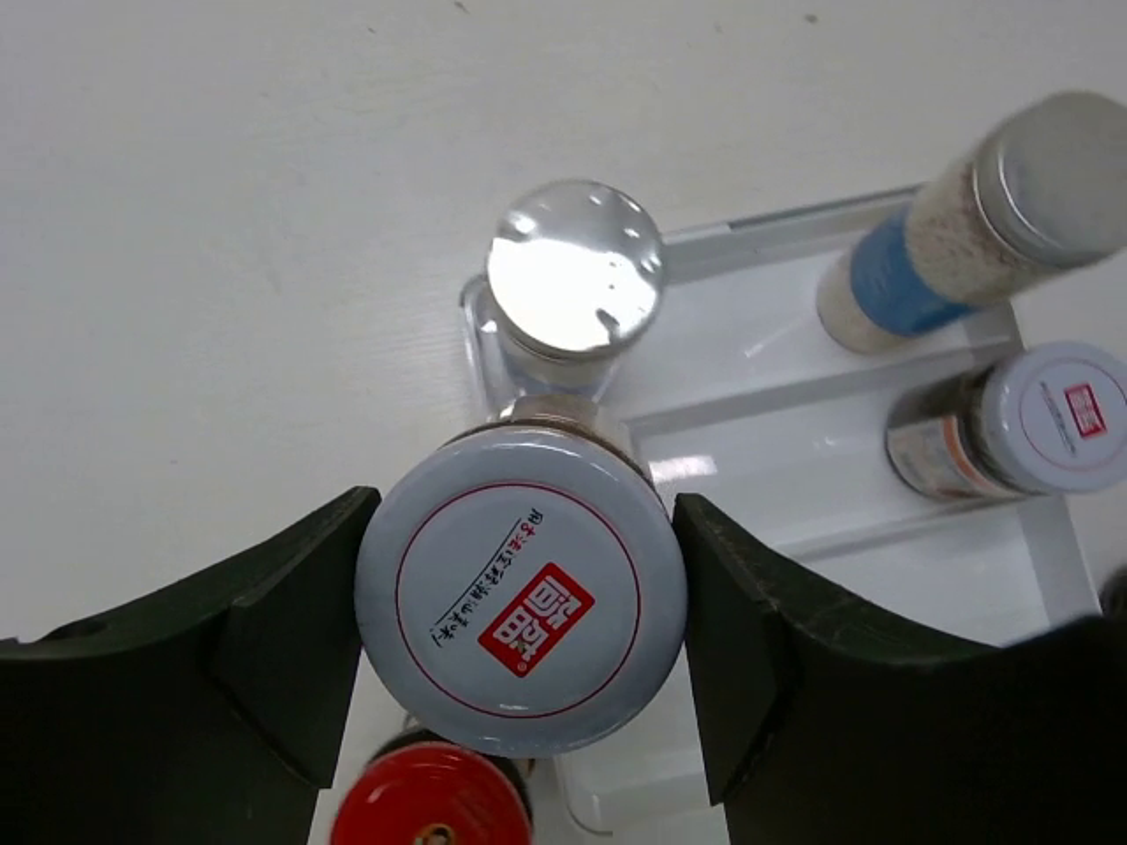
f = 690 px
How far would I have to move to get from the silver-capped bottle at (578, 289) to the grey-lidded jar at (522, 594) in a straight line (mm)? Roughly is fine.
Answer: Around 120 mm
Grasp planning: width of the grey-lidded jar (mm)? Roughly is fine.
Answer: Around 60 mm
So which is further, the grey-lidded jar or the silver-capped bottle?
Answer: The silver-capped bottle
